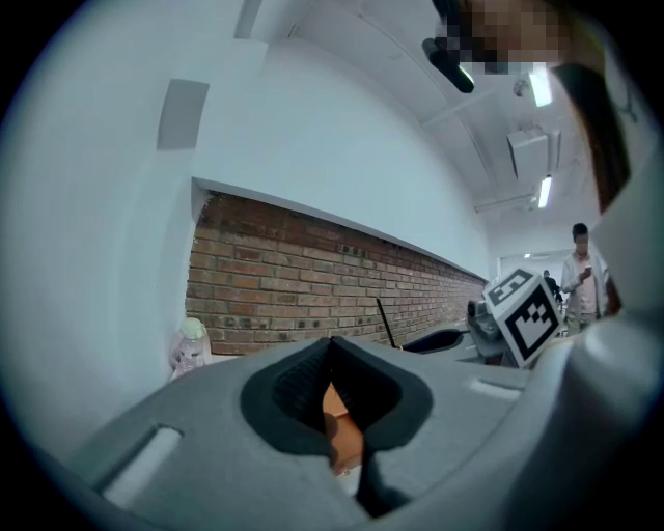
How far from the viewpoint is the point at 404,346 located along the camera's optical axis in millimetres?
191

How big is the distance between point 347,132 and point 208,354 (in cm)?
126.3

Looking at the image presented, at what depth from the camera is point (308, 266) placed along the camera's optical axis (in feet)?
2.497

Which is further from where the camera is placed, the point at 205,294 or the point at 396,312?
the point at 396,312

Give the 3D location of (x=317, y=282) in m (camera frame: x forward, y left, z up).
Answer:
(0.782, 0.067, -0.096)

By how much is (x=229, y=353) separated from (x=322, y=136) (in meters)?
1.102

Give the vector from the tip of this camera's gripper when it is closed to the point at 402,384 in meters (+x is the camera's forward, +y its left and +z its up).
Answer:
(-0.059, -0.021, 0.004)

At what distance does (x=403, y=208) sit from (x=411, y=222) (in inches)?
4.71

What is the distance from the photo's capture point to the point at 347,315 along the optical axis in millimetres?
863

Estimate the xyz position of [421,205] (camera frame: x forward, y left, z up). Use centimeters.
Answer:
(111.0, -72.2, 46.2)

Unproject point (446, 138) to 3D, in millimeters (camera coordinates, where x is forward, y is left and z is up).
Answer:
(1554, -1627, 1769)

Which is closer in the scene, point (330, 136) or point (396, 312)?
point (330, 136)

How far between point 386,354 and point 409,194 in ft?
4.001

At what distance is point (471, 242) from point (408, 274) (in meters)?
1.899

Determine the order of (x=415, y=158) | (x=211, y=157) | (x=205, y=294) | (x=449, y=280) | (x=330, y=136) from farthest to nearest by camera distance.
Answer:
(x=449, y=280) > (x=415, y=158) > (x=330, y=136) > (x=205, y=294) > (x=211, y=157)

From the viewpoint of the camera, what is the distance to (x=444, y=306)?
1.597 meters

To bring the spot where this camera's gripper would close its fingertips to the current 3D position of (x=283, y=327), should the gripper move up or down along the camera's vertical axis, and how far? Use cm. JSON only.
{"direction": "down", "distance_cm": 24.3}

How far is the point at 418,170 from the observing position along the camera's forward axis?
1164 mm

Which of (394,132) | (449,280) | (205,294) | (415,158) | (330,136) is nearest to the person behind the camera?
(205,294)

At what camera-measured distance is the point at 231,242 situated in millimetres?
588

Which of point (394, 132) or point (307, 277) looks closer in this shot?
point (307, 277)

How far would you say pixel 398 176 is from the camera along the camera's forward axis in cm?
97.4

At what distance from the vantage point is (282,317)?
683mm

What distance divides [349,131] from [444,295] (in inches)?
74.07

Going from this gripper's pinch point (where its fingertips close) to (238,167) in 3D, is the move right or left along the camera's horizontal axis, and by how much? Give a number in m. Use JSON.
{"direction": "left", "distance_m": 0.348}

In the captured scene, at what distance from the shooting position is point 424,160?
127.8 cm

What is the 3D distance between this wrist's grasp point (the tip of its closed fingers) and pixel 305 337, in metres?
0.710
